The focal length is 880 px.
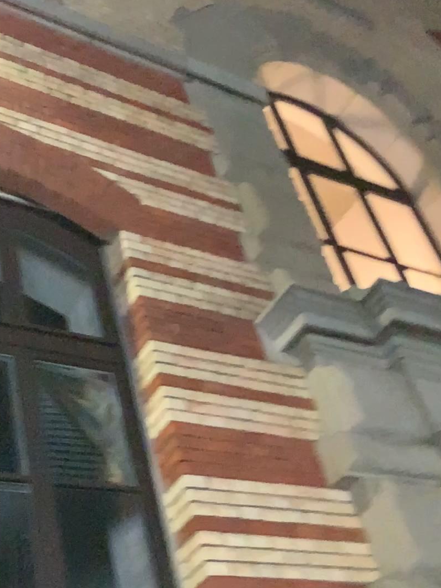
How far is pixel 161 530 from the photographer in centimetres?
371

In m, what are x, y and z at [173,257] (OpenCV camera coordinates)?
(-0.26, -0.20, 4.91)

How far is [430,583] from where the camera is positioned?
3.99 m

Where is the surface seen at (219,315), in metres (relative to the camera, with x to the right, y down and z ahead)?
(-0.01, 0.12, 4.81)

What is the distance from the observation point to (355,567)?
156 inches

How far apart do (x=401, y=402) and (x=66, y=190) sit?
2.15 meters

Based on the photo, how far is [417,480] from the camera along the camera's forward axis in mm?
4435

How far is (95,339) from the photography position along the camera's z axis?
4.61 m

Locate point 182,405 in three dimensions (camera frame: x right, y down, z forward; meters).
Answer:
(-0.19, 0.54, 4.20)

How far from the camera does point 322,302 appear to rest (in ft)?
16.0

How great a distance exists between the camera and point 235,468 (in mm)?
4077

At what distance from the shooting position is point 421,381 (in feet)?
16.1

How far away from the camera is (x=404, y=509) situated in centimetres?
427
